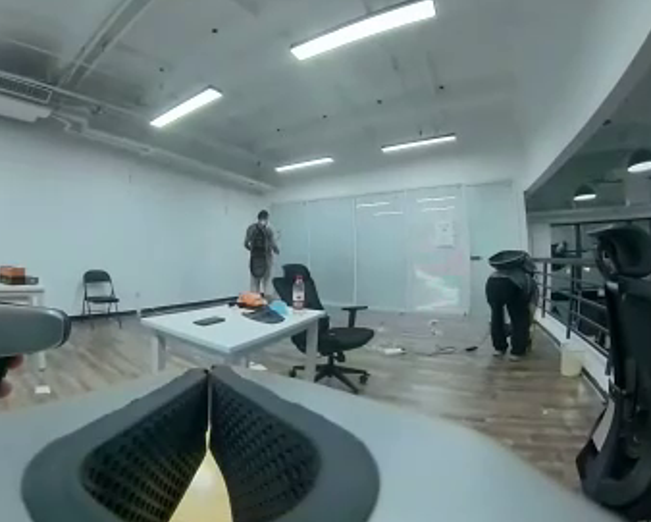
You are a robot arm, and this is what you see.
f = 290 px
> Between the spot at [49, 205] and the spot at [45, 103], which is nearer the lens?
spot at [45, 103]
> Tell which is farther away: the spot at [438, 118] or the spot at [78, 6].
spot at [438, 118]
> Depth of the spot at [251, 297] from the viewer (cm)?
183
